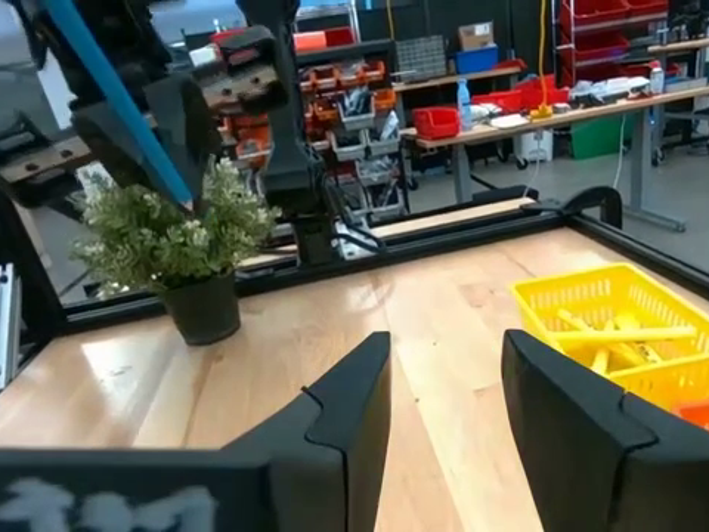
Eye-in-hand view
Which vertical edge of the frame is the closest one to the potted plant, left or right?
Left

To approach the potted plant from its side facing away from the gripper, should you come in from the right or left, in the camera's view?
Left

